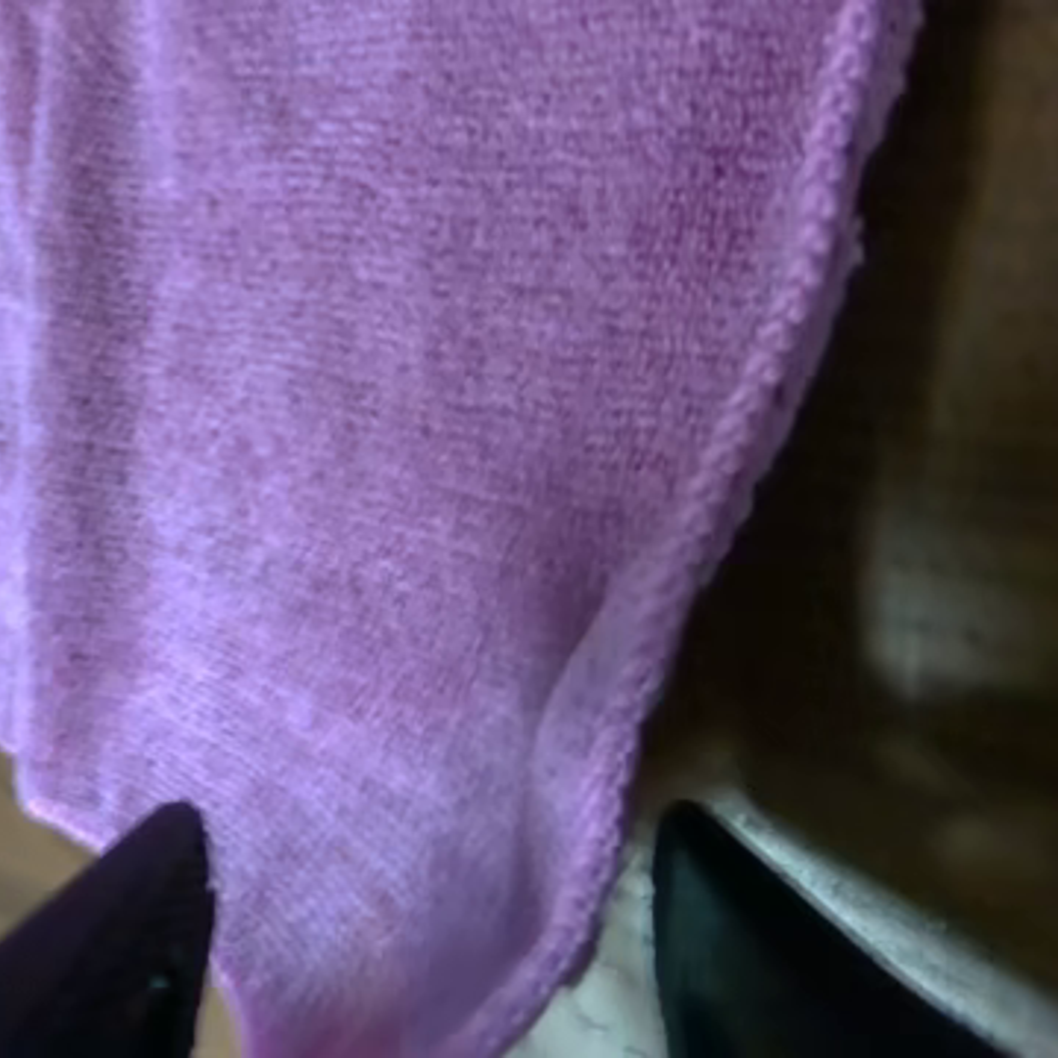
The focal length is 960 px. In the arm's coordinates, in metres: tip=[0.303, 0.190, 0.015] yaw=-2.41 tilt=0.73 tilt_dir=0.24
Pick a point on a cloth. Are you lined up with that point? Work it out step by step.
Cloth: at (295, 310)
Spot straight below the gripper: (508, 822)
Gap right in the picture: about -0.044 m
Gap up in the picture: about 0.061 m
Picture right, in the arm's axes = (cos(yaw), sin(yaw)) = (cos(-2.41), sin(-2.41)) = (-0.744, -0.668)
Picture up, in the arm's axes = (-sin(yaw), cos(yaw)) = (0.668, -0.744)
Move = gap right * picture right + gap up * picture up = -0.044 * (-0.744, -0.668) + 0.061 * (0.668, -0.744) = (0.073, -0.016) m
Goal = tip + move = (0.303, 0.190) + (0.073, -0.016) = (0.376, 0.174) m
Length of the move = sqrt(0.073^2 + (-0.016)^2) = 0.075 m
Lined up (within 0.02 m)? 0.075 >= 0.02, so no
